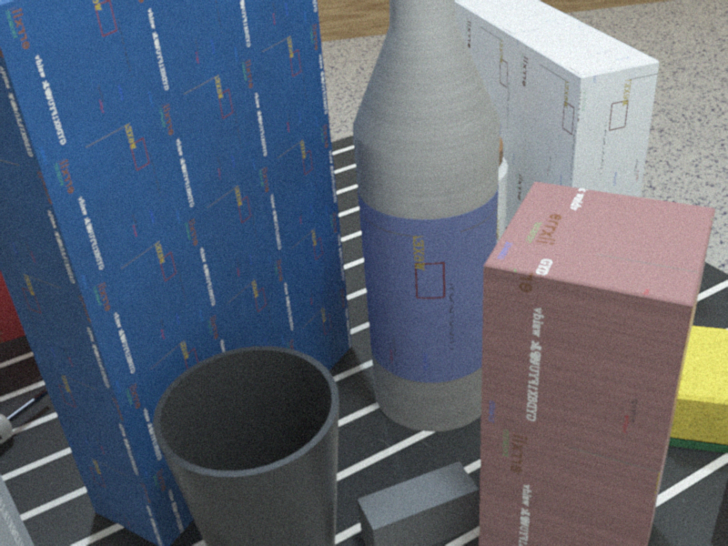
<question>From where the camera sits, does the block seen at <420, 510> lie nearer than the box seen at <584, 363>? Return a boolean.</question>
<answer>False</answer>
<question>What's the camera depth reading for the spot at <191, 264>, in inches? A rough figure will do. Just the number.</question>
<answer>16</answer>
<question>Say the depth of the spot at <80, 308>. Use inches. A rough figure will do. Just the number.</question>
<answer>14</answer>
<question>Could you work out the distance between the box seen at <584, 363> and the block seen at <420, 510>, in inches? A rough figure will do. Just the number.</question>
<answer>6</answer>
